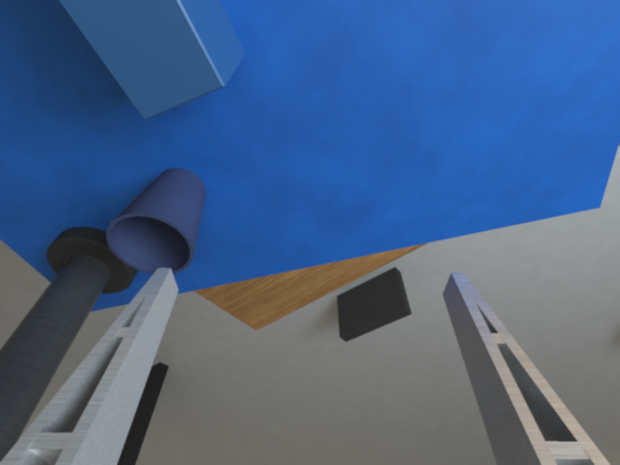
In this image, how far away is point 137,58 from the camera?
0.616 ft

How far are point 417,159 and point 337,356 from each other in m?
1.963

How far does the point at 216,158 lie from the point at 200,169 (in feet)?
0.067

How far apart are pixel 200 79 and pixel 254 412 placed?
284.4 cm

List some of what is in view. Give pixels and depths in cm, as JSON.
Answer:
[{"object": "cup", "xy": [156, 237], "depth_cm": 31.1}]

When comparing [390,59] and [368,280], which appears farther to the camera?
[368,280]

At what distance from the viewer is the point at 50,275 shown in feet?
1.365

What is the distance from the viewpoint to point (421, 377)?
2.248 meters

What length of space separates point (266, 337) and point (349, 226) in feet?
5.685

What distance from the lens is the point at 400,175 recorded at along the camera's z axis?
12.71 inches

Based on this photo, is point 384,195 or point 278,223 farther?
point 278,223

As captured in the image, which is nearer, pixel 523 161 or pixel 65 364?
pixel 523 161

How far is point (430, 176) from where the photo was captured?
1.062 feet

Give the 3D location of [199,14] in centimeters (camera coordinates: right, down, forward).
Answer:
(-6.2, -12.2, 19.1)

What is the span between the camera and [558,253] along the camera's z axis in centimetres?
152.1

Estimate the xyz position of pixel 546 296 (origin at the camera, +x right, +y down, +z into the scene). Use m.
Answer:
(1.183, 0.321, 1.711)

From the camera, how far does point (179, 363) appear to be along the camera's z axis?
215.8 cm

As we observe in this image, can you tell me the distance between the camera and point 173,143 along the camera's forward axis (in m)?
0.304
